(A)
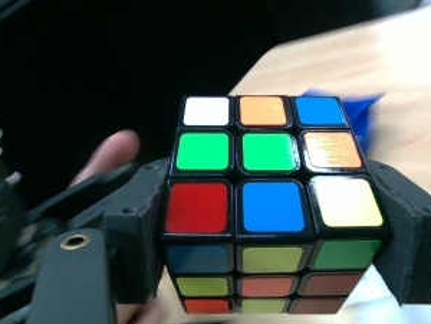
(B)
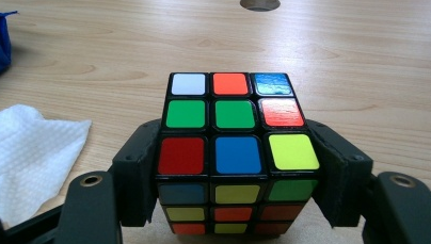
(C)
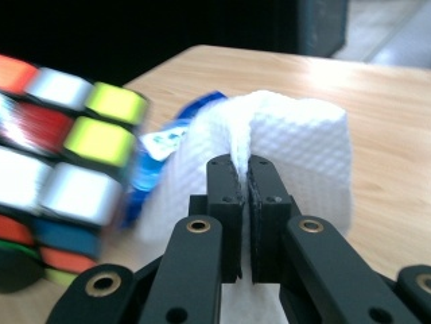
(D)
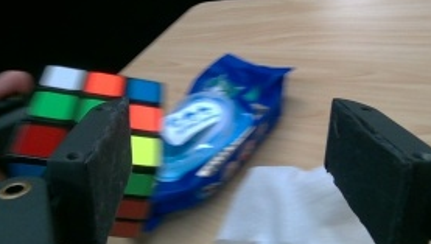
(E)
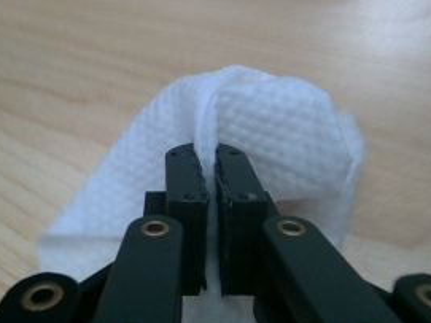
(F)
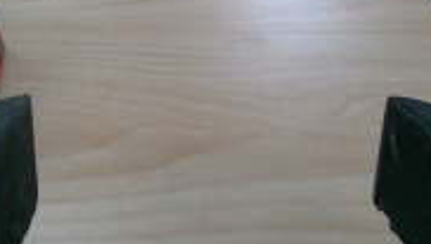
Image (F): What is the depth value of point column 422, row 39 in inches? approximately 10.5 in
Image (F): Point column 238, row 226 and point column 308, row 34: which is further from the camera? point column 308, row 34
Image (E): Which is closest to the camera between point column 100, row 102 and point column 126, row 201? point column 126, row 201
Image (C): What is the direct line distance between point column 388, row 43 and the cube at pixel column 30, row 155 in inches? approximately 90.7 in
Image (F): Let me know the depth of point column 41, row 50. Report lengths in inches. approximately 10.3 in
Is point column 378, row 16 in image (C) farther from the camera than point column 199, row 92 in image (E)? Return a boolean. true
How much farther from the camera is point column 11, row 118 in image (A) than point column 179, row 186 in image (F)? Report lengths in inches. 23.3 in
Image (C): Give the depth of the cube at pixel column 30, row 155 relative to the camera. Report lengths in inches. approximately 2.6 in
